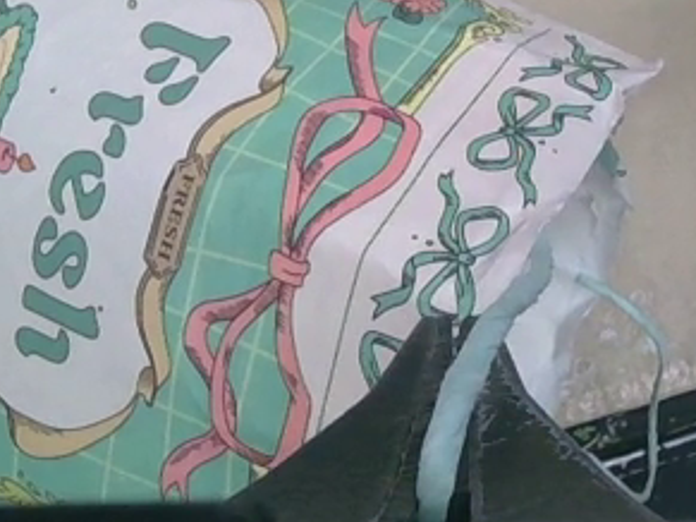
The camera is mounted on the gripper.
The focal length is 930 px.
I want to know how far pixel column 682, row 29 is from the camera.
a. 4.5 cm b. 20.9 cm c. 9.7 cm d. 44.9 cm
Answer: d. 44.9 cm
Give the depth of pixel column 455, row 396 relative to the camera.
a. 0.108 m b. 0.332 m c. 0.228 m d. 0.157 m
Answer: a. 0.108 m
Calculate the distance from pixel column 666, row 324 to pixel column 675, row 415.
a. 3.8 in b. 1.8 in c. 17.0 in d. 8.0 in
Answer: b. 1.8 in
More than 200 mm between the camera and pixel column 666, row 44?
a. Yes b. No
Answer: a. Yes
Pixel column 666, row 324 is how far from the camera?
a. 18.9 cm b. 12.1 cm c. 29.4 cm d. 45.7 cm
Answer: d. 45.7 cm
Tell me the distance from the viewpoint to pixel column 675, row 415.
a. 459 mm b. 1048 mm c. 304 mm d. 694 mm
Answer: a. 459 mm
